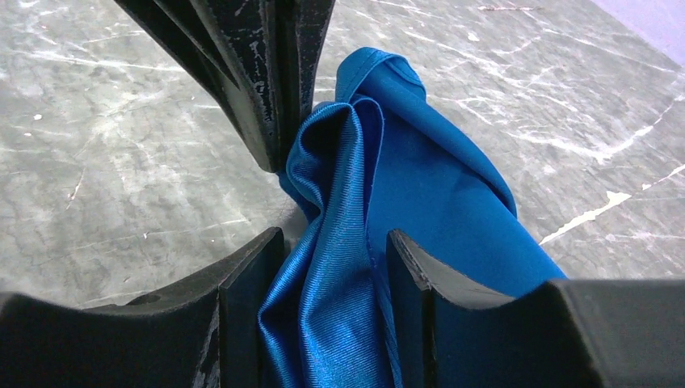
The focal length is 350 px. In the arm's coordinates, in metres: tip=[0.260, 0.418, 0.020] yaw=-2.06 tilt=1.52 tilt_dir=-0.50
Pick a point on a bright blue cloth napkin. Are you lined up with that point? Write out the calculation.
Bright blue cloth napkin: at (388, 171)
Where the gripper would land if it went straight down: (335, 236)
Error right in the image ≈ 0.025 m
Error up in the image ≈ 0.036 m
Image right, in the arm's axes = (cos(yaw), sin(yaw)) = (cos(-2.06), sin(-2.06)) = (-0.470, -0.883)
Image up, in the arm's axes = (-sin(yaw), cos(yaw)) = (0.883, -0.470)
Move = error right * image right + error up * image up = 0.025 * (-0.470, -0.883) + 0.036 * (0.883, -0.470) = (0.020, -0.039) m
Target = tip + move = (0.260, 0.418) + (0.020, -0.039) = (0.280, 0.379) m
Length of the move = sqrt(0.020^2 + (-0.039)^2) = 0.044 m
Lined up (within 0.02 m)? 0.044 >= 0.02, so no
